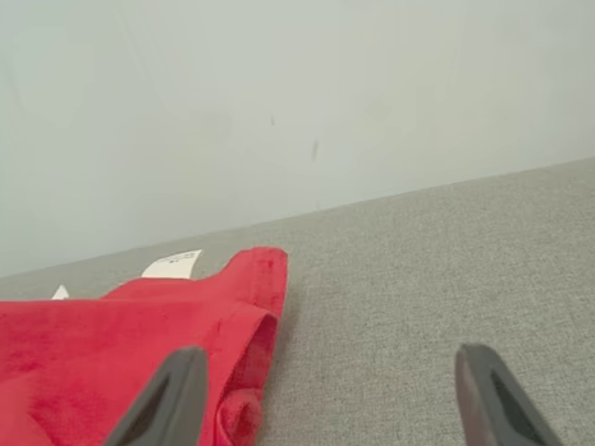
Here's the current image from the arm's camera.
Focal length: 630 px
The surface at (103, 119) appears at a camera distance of 24 in.
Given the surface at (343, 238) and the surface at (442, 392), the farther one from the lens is the surface at (343, 238).
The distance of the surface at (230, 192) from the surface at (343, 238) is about 10 in.
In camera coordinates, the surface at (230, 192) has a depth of 25 in.
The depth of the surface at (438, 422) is 9 in.
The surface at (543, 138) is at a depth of 23 in.
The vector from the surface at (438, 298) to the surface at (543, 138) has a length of 13 in.
